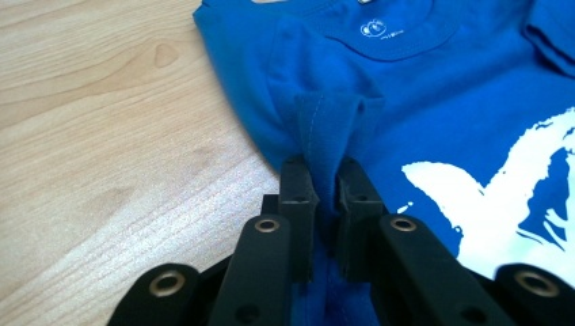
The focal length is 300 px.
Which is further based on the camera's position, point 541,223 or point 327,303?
point 541,223

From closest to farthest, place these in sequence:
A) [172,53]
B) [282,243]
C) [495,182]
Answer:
1. [282,243]
2. [495,182]
3. [172,53]

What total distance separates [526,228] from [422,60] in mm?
82

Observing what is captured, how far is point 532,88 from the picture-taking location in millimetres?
144

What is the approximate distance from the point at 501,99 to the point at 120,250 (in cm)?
17.7

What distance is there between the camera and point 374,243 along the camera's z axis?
7.3 cm

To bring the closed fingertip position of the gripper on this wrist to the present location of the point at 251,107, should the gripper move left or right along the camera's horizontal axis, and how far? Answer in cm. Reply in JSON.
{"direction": "left", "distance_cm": 2.3}

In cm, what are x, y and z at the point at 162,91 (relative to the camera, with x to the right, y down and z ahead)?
(-5.7, -3.2, 13.3)

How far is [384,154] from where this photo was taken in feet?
0.35

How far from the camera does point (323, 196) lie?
89 millimetres

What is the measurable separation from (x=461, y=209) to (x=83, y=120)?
15.8cm

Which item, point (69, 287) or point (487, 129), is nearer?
point (69, 287)

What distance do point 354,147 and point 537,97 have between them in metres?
0.11

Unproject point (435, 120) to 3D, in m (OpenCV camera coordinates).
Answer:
(0.067, -0.019, 0.132)

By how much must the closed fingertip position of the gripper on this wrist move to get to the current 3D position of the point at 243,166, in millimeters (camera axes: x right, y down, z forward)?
(-28, -6, 6)

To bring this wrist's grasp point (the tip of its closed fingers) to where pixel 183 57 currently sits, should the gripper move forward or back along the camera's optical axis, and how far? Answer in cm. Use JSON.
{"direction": "forward", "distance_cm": 2.8}

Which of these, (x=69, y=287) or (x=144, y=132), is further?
(x=144, y=132)

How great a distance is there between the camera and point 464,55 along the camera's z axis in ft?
0.46

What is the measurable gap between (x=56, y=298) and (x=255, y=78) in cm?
10.2

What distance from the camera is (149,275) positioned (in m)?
0.06

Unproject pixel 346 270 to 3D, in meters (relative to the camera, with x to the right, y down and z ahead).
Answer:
(0.016, 0.029, 0.079)

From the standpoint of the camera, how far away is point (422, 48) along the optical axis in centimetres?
14.4

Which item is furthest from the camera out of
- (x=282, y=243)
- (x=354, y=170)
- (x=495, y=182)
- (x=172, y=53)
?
(x=172, y=53)

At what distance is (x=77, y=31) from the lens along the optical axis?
0.476 feet

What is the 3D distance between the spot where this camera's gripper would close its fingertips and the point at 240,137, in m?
0.04

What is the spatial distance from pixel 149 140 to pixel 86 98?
38 millimetres

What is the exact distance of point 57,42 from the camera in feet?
0.46
